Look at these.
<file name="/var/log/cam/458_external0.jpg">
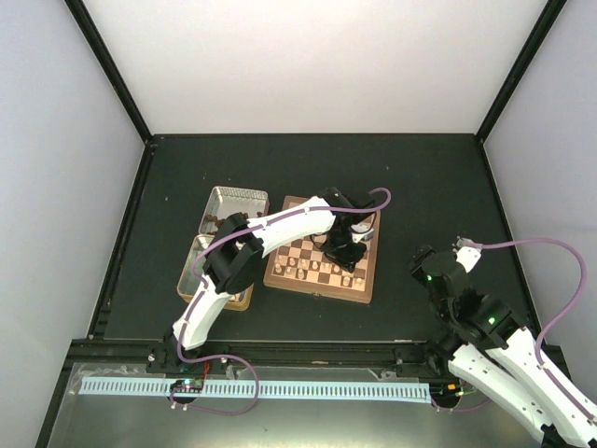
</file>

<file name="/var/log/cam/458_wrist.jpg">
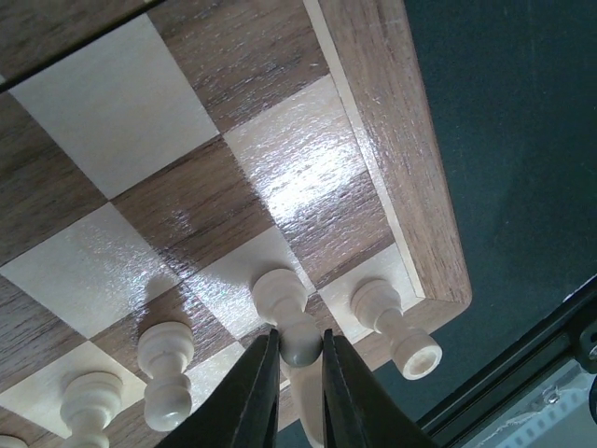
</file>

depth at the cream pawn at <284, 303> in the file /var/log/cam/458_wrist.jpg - 10 cm
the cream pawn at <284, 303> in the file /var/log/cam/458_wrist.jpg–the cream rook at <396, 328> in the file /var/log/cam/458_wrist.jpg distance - 4 cm
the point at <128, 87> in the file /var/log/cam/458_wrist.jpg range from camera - 8 cm
